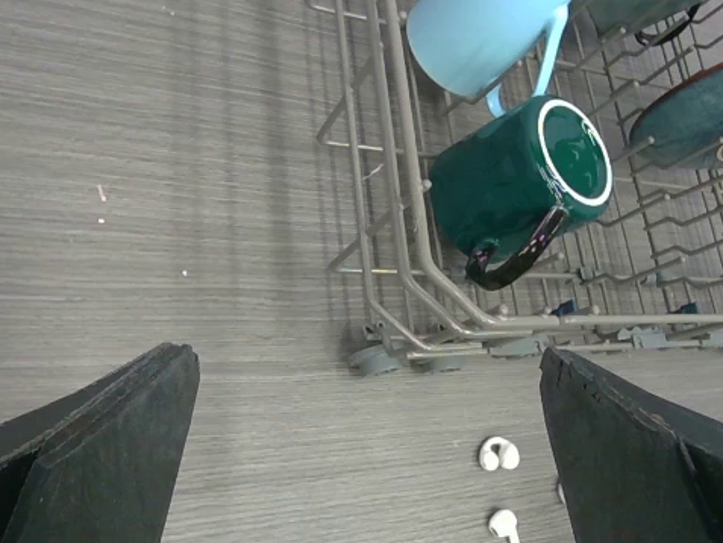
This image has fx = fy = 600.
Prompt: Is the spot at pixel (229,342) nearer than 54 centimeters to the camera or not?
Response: yes

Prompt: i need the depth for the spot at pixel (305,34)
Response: It's roughly 45.0 centimeters from the lens.

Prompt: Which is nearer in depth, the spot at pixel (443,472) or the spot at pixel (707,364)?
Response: The spot at pixel (443,472), it seems.

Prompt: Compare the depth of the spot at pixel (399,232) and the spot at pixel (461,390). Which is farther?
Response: The spot at pixel (461,390) is further away.

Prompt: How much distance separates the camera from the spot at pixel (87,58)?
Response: The spot at pixel (87,58) sits about 37.4 centimeters away.

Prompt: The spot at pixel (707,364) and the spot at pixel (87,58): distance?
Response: Best guess: 55.1 centimeters.

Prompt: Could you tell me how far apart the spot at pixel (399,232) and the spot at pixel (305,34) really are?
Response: Roughly 24.7 centimeters.

